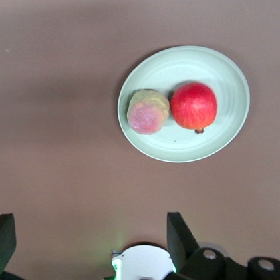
Question: does the peach located at column 148, row 110 fall within 20 cm of gripper tips
Answer: nope

Question: Am I to the right of the green plate located at column 186, row 61, meaning I should slide left?
Answer: nope

Question: After a 40 cm push forward along its pointing axis, is the end effector still shy of the green plate located at column 186, row 61?
Answer: nope

